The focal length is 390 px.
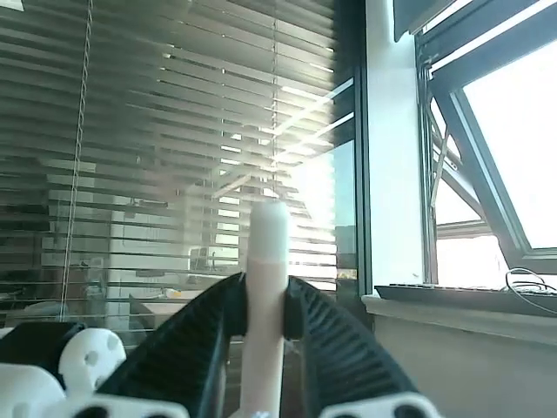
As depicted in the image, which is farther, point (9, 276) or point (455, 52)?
point (455, 52)

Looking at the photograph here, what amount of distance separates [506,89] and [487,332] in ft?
1.471

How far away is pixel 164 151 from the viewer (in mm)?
649

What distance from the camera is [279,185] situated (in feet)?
2.417

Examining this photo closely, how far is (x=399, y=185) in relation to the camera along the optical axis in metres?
0.809

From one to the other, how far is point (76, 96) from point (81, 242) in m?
0.220

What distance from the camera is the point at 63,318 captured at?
55.0cm

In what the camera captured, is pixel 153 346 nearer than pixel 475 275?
Yes

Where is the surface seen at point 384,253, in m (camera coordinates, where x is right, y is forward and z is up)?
(0.187, 0.775, -0.088)

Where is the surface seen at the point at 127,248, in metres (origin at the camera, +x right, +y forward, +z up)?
(-0.249, 0.606, -0.060)

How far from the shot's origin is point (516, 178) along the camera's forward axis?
710mm

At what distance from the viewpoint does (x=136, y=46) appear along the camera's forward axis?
2.102ft

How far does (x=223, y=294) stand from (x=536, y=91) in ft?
2.407

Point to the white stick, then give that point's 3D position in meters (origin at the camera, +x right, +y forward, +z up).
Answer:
[266, 288], at (-0.007, 0.123, -0.025)

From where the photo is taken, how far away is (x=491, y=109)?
0.744 metres

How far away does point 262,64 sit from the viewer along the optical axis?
0.735 m

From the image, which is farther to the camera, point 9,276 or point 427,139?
point 427,139

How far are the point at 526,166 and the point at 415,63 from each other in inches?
12.50
